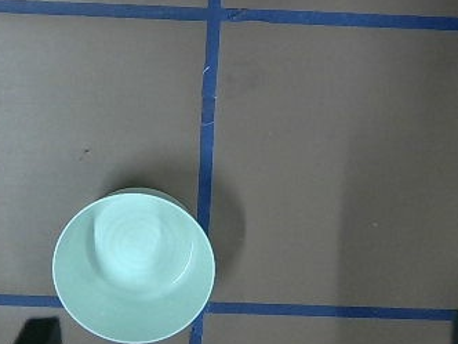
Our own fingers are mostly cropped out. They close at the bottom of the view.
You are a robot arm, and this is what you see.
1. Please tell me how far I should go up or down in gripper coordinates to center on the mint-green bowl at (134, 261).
0.115 meters down
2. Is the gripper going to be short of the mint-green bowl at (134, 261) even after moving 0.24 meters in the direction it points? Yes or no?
yes
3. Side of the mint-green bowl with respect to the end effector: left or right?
left
